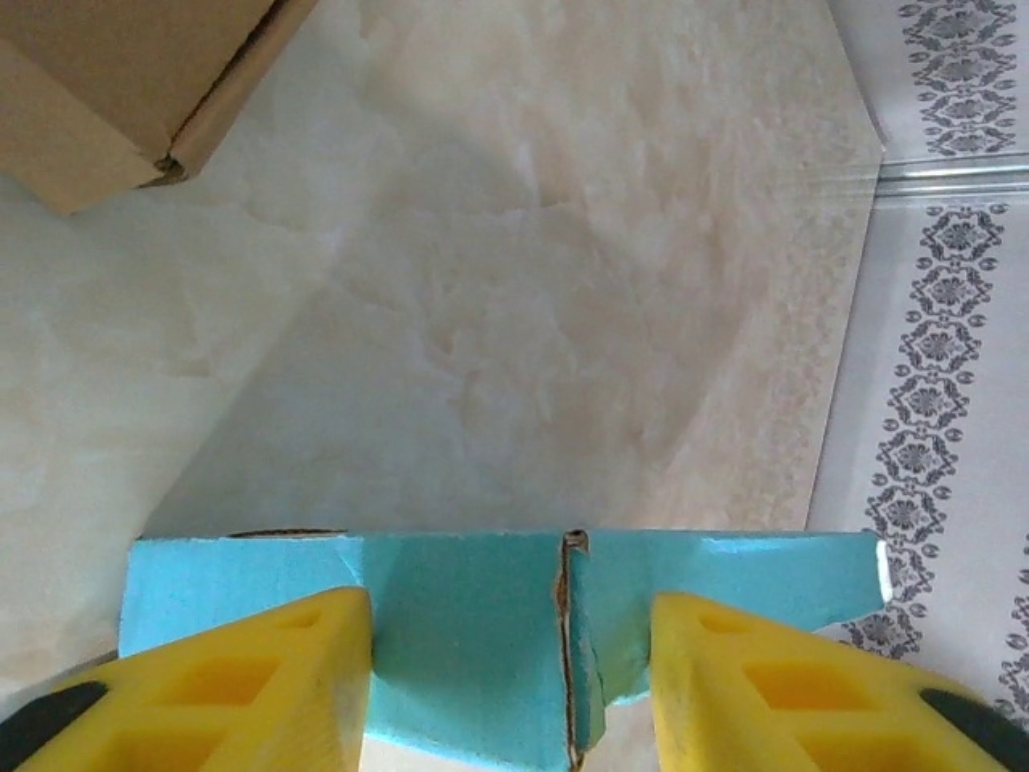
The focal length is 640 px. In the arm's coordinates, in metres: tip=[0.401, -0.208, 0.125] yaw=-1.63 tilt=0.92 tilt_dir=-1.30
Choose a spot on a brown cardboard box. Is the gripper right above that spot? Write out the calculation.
Brown cardboard box: at (122, 92)
Spot straight below the gripper: (509, 622)
Error right in the picture ≈ -0.025 m
Error up in the picture ≈ 0.078 m
Picture right, in the arm's axes = (cos(yaw), sin(yaw)) = (cos(-1.63), sin(-1.63)) = (-0.059, -0.998)
Picture up, in the arm's axes = (-sin(yaw), cos(yaw)) = (0.998, -0.059)
Move = error right * picture right + error up * picture up = -0.025 * (-0.059, -0.998) + 0.078 * (0.998, -0.059) = (0.079, 0.020) m
Goal = tip + move = (0.401, -0.208) + (0.079, 0.020) = (0.480, -0.188) m
Length of the move = sqrt(0.079^2 + 0.020^2) = 0.081 m
Lined up (within 0.02 m)? 0.081 >= 0.02, so no
